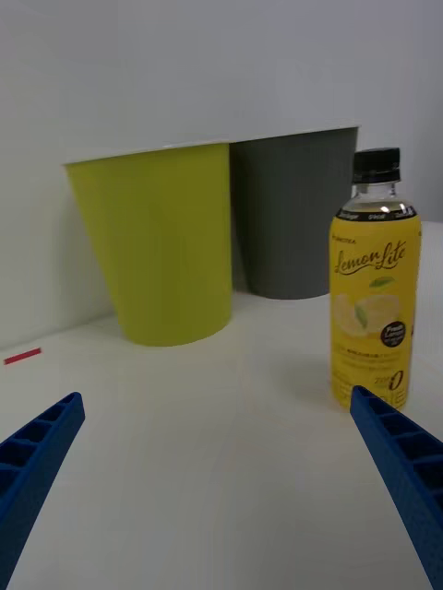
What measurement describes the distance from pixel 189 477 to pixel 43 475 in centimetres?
16.9

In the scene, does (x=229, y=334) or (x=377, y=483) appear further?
(x=229, y=334)

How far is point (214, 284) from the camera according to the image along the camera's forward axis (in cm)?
44.8

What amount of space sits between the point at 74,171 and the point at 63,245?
0.159m

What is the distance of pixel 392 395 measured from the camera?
0.286 m

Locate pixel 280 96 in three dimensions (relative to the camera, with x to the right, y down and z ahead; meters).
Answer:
(0.104, -0.350, 0.627)

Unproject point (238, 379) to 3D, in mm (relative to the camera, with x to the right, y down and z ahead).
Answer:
(19, 83, 365)

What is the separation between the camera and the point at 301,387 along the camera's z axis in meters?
0.342

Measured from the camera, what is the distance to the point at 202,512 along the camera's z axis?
225mm

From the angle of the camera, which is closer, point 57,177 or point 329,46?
point 57,177

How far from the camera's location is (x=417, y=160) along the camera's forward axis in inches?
34.05

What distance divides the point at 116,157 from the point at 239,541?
328 mm

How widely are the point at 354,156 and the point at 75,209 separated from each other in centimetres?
39.3

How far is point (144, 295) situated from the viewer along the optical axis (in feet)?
1.391

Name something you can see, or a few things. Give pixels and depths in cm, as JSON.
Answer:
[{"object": "gray bin", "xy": [293, 216], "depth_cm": 48.4}, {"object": "bottle", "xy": [374, 295], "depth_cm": 25.4}, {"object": "light green bin", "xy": [163, 244], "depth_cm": 39.6}]

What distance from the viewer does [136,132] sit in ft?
1.707

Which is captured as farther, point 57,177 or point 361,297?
point 57,177

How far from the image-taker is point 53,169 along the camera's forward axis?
478 millimetres
